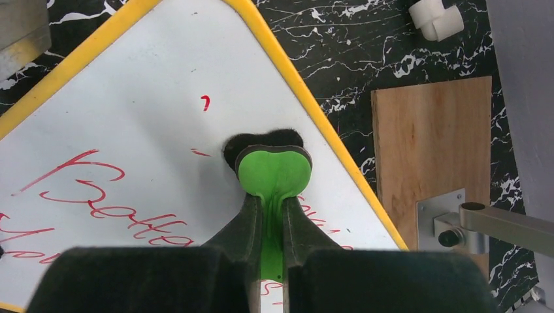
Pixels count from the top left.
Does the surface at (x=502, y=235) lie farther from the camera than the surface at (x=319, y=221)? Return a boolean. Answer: True
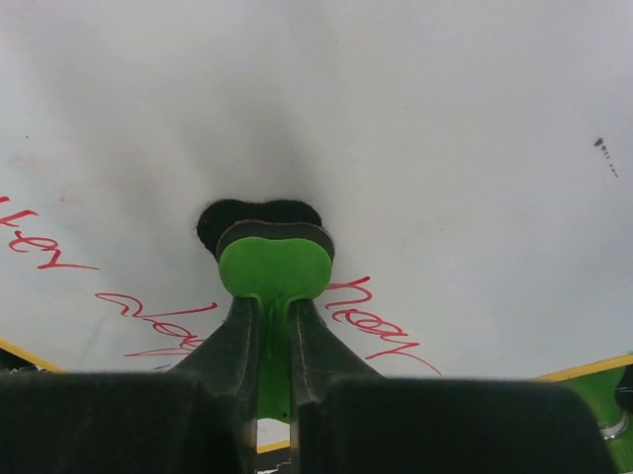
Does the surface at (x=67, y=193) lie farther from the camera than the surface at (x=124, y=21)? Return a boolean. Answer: True
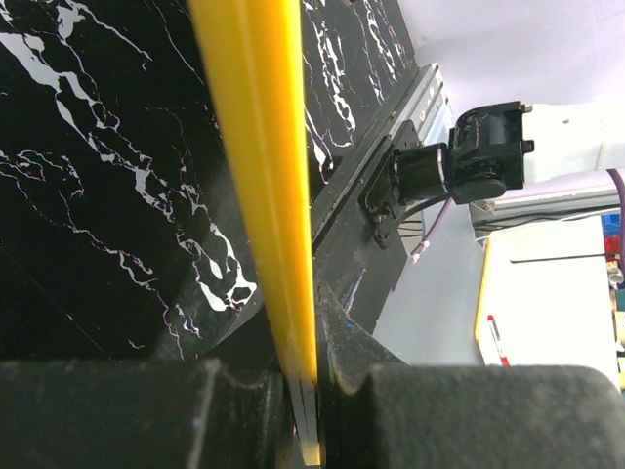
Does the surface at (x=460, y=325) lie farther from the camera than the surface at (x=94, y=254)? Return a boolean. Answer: True
